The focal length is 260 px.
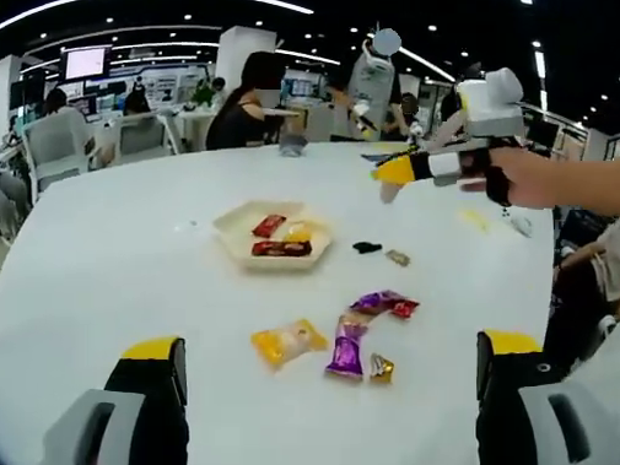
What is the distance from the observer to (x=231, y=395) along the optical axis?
21.0 centimetres

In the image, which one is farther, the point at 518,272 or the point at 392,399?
the point at 518,272

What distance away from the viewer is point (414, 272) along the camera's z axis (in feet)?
1.345

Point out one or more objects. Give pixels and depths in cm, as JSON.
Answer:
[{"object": "purple snack pack", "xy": [346, 350], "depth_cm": 25.5}, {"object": "yellow snack pack", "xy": [289, 344], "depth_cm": 25.8}, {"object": "wide white table", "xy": [111, 271], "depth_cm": 32.3}, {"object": "pale tray", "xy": [236, 245], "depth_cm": 42.3}]

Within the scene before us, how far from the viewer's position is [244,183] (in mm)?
695

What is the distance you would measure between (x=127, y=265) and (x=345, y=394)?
0.366 meters

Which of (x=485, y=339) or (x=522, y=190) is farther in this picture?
(x=522, y=190)

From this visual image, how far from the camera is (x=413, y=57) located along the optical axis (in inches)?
170.90

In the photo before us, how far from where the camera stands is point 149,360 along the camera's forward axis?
0.075 meters

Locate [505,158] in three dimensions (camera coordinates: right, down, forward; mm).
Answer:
(204, -75, 209)

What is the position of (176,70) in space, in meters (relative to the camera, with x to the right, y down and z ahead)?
(-3.210, -3.686, 4.617)

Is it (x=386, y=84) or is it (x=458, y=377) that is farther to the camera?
(x=386, y=84)

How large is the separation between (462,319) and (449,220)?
369mm

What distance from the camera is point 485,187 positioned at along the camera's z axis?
265 mm

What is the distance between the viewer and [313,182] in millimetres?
753

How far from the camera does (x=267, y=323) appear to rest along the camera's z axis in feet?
0.982

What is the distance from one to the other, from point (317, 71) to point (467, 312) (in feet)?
18.990

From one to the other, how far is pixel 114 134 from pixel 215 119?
33.04 inches
